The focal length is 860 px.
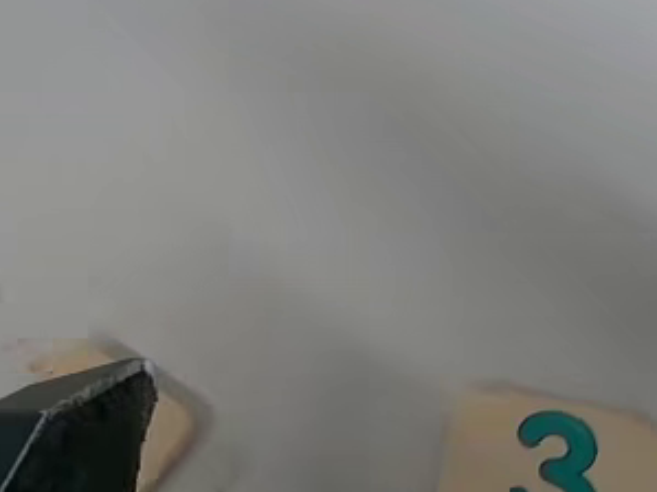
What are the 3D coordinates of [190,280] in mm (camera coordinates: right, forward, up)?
(-24, 149, -6)

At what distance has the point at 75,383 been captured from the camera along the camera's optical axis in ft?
0.286

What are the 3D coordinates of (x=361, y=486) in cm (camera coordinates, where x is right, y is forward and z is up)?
(0.5, 12.9, -3.7)

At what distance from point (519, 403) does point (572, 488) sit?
0.016 metres

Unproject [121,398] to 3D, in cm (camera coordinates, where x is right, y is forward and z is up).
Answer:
(-2.2, 9.1, -1.6)

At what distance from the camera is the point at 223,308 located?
0.481 feet

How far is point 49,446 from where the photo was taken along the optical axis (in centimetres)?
7.1

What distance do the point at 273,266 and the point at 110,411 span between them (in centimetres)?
6.6

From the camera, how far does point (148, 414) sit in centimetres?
10.4

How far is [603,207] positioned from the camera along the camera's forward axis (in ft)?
0.515

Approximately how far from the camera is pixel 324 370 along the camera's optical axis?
0.460 ft

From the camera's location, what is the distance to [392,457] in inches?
5.18

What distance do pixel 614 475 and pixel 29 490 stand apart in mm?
94

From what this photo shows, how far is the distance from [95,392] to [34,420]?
0.013 m

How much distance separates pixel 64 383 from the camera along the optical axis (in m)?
0.087

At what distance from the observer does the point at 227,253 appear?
0.152m
